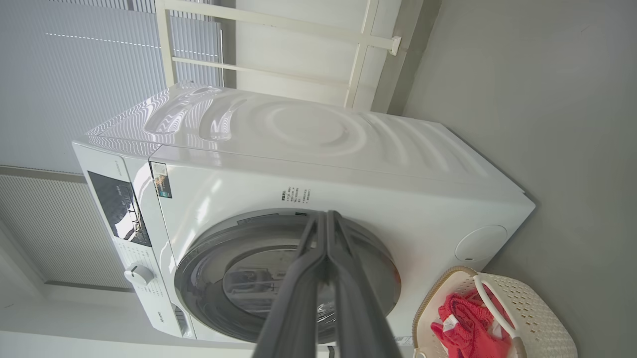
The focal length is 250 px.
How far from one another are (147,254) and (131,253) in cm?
3.8

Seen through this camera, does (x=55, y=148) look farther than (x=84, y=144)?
Yes

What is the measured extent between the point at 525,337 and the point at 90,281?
2.70m

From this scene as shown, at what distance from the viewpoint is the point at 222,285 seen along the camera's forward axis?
0.52 metres

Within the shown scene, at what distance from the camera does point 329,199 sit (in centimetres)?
41.0

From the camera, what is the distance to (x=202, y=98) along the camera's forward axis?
624mm

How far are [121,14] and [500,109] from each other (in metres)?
1.47

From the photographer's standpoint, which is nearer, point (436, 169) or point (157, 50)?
point (436, 169)

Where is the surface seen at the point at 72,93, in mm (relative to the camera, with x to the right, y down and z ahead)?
(-1213, -419, 1177)

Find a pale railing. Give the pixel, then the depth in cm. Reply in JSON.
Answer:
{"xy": [298, 30], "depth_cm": 100.0}

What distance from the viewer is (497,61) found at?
1.928ft

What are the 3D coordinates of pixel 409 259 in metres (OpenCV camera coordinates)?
(0.196, 0.173, 0.503)

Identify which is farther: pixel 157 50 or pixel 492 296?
pixel 157 50

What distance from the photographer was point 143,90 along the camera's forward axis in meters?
1.19

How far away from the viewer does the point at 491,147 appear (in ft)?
1.91

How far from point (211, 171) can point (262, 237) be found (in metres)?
0.14

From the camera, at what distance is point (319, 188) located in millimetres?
399

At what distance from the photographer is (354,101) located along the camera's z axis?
47.19 inches
